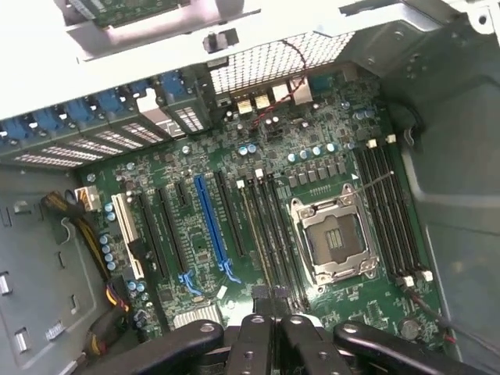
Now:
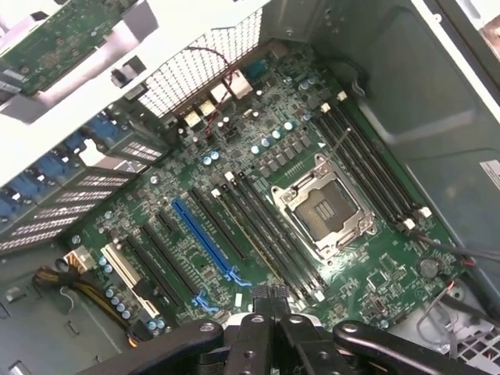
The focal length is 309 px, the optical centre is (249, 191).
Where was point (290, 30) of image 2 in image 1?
[371, 60]
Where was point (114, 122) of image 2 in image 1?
[182, 82]
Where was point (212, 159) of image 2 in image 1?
[248, 151]
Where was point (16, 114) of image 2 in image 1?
[81, 40]
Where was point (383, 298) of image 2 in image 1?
hidden
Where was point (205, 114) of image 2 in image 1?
[258, 106]
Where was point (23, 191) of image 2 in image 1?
[73, 113]
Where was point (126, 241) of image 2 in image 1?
[138, 196]
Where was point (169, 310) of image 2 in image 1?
[154, 277]
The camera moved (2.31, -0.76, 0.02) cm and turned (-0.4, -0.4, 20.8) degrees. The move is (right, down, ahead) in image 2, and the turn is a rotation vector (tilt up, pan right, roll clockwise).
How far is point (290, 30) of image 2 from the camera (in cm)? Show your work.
Same point in image 1: (371, 60)
Lens distortion: small
Without the rotation = (371, 60) rotated by (0.4, 0.4, -20.8) degrees = (319, 22)
Parallax in x = 319 - 290 = 29 px
Pixels from centre = 319 - 249 = 70 px
Depth = (focal length · move right - pixels from centre · move ahead) / parallax = (309 · 2.31 - 70 · 0.02) / 29 = (713.79 - 1.4) / 29 = 712.39 / 29 = 24.6 cm
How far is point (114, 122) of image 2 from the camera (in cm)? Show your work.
Same point in image 1: (182, 82)
Lens distortion: small
Without the rotation = (182, 82) rotated by (0.4, 0.4, -20.8) degrees = (149, 110)
Parallax in x = 149 - 114 = 35 px
Pixels from centre = 149 - 249 = -100 px
Depth = (focal length · move right - pixels from centre · move ahead) / parallax = (309 · 2.31 - (-100) · 0.02) / 35 = (713.79 - (-2)) / 35 = 715.79 / 35 = 20.5 cm
